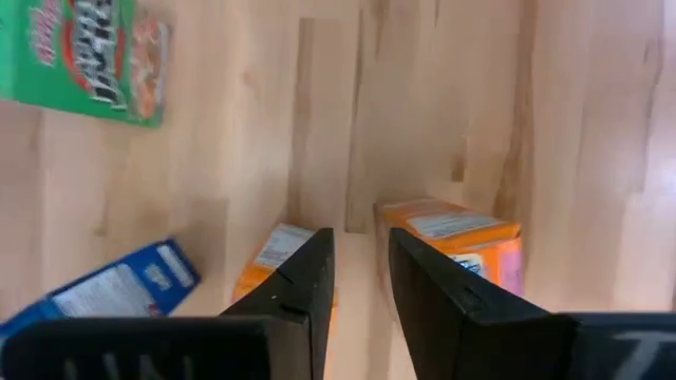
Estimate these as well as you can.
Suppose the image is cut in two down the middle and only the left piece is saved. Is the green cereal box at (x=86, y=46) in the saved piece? yes
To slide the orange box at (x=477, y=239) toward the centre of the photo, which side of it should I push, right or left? right
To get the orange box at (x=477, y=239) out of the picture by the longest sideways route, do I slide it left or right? left
